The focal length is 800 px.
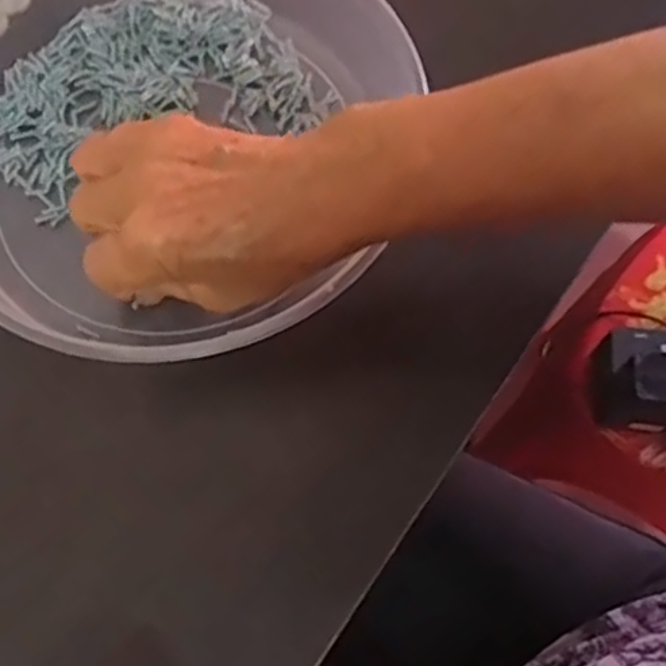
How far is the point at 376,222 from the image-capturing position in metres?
0.303

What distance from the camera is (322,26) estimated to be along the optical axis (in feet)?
1.409

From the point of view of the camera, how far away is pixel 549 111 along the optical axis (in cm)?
28.8

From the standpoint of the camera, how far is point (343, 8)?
16.52 inches

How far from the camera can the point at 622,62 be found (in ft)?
0.950

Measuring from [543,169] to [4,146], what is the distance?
0.873ft

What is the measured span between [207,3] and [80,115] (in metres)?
0.091

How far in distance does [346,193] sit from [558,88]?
0.249ft

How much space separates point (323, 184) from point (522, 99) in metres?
0.071

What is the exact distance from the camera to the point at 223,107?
42.1 centimetres

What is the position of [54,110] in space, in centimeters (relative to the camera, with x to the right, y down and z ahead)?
(-14.6, -11.5, 41.6)

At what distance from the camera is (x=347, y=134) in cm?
30.3

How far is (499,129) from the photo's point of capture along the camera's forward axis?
0.290 metres

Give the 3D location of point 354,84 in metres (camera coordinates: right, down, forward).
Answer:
(0.008, -0.123, 0.428)

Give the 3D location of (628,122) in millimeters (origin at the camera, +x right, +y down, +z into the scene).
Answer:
(93, -66, 285)

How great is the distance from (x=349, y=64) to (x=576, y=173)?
17.1 cm

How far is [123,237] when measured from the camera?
29.6cm
